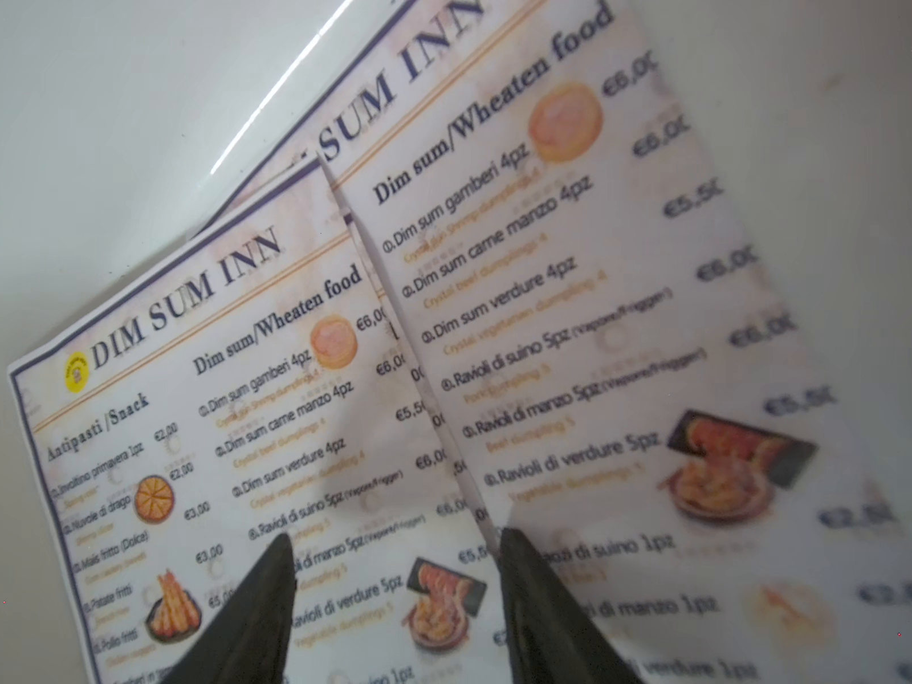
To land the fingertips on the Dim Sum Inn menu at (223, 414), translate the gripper 2.1 inches left, 0.7 inches up and 1.1 inches forward.
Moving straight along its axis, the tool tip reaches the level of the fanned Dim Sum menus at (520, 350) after 0.6 inches.
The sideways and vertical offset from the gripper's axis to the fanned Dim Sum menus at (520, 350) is 1.0 inches right and 1.8 inches up.
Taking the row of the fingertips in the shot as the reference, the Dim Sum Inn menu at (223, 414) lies above it.
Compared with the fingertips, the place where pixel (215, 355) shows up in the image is higher.
